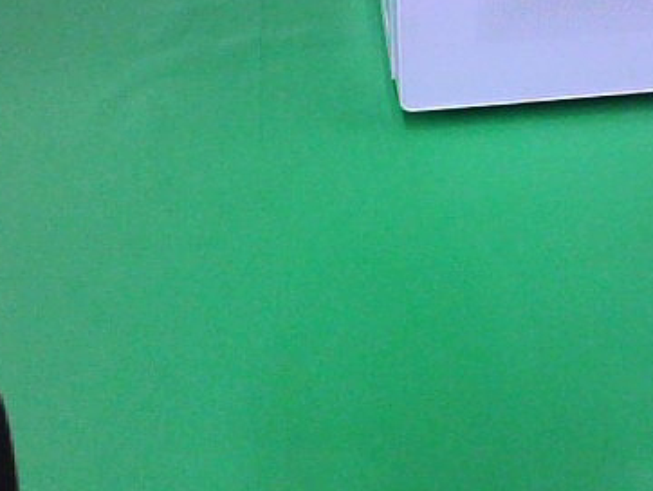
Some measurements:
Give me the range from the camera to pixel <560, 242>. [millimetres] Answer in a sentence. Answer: The range from the camera to pixel <560, 242> is 474 millimetres.
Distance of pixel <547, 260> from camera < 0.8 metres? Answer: yes
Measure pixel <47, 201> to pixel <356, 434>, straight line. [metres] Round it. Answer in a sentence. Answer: A string stretched from pixel <47, 201> to pixel <356, 434> would measure 0.24 metres.
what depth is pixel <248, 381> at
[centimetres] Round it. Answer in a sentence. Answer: The depth of pixel <248, 381> is 44 centimetres.
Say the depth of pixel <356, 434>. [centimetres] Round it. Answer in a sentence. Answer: Measured from the camera, pixel <356, 434> is 41 centimetres away.
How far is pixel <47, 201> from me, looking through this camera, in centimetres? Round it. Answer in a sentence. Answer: The distance between the lens and pixel <47, 201> is 53 centimetres.
